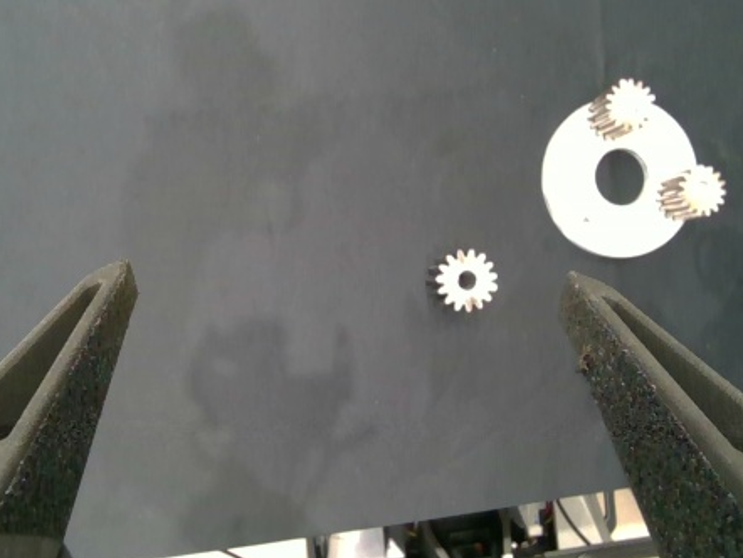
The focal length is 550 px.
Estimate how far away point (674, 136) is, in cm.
48.0
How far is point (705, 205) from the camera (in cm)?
45.5
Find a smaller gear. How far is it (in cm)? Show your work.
Position in the image: (464, 278)
Edge pixels: (436, 280), (495, 280)
Size in the image = 495 - 436 = 59 px
Real size ≈ 4.8 cm
Distance from the camera = focal length · real size / size in the image = 550 · 4.8 / 59 = 44.7 cm
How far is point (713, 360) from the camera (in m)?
0.488
